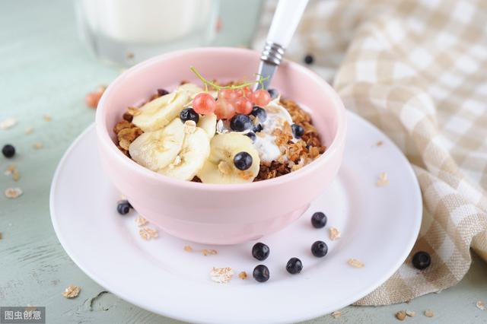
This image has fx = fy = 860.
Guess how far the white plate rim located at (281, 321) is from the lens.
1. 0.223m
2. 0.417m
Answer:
2.
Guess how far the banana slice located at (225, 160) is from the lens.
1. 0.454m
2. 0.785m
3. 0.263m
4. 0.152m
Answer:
1.
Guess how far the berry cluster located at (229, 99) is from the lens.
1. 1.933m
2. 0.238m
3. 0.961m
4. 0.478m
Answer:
4.
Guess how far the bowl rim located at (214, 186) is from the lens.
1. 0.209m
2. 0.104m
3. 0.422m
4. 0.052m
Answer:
3.
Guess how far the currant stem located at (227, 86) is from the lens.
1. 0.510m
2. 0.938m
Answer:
1.
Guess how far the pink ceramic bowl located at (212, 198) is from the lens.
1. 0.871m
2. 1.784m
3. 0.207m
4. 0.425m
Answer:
4.
